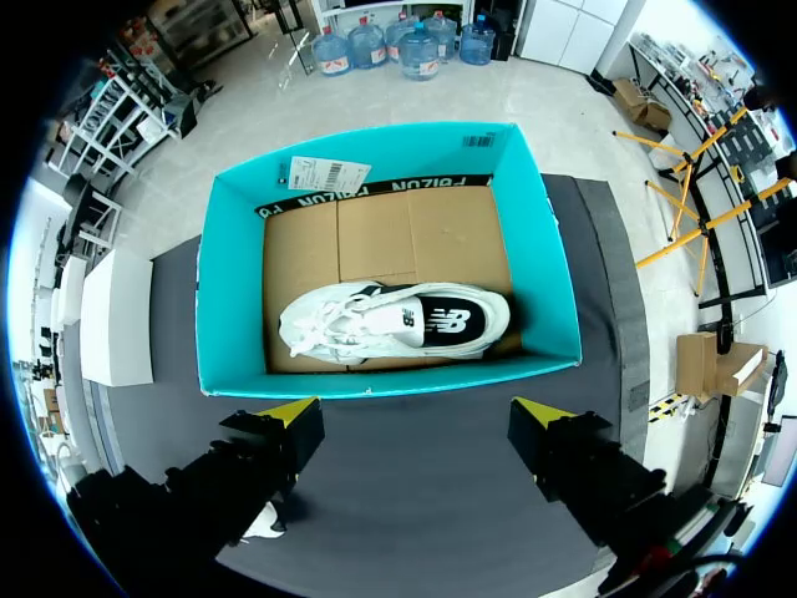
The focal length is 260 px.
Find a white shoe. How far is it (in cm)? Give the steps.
Position in the image: (346, 323)
Opposite edges: (394, 287), (394, 355)
Size in the image = 355 - 287 = 68 px
True size ≈ 7.6 cm
Distance from the camera = focal length * true size / size in the image = 260 * 7.6 / 68 = 29.1 cm
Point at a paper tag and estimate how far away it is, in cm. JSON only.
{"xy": [311, 173], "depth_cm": 30.5}
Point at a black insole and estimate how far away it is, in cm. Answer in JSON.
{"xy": [452, 320], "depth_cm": 31.9}
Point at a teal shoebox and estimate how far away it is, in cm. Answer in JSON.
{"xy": [425, 155], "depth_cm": 30.6}
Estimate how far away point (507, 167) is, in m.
0.31
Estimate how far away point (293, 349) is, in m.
0.29
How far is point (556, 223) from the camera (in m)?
0.23
